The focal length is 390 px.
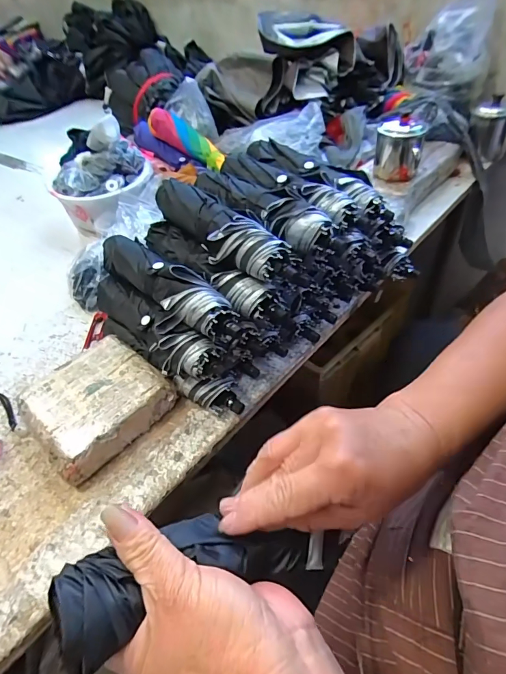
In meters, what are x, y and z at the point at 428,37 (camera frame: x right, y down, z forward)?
(0.371, -0.632, 0.829)

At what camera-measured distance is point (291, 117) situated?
2.553ft

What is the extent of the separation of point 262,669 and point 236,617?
0.82 inches

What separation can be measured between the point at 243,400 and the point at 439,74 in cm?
80.9

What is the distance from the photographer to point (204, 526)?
0.239 meters

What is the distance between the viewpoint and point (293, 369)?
19.84 inches

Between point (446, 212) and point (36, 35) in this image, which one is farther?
point (36, 35)

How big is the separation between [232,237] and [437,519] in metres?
0.305

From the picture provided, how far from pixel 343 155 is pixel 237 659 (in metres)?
0.787

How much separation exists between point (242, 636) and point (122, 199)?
2.086ft

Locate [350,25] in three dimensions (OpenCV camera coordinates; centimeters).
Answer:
(24.3, -77.8, 98.0)

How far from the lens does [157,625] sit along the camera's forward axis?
18.0 centimetres

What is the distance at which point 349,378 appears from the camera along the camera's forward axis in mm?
1109

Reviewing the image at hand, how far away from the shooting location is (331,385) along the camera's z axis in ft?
3.538

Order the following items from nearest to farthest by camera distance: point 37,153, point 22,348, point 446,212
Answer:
point 22,348, point 446,212, point 37,153

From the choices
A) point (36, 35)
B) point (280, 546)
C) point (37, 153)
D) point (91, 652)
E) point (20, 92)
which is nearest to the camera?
point (91, 652)

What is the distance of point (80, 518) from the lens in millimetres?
389

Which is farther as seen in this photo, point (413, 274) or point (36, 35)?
point (36, 35)

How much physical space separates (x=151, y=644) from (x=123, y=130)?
111.3 cm

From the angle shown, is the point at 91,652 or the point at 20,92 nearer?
the point at 91,652

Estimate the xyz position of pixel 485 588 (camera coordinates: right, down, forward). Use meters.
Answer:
(0.104, 0.113, 0.176)

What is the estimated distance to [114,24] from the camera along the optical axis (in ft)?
4.121

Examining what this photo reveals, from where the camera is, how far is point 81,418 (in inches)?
16.33
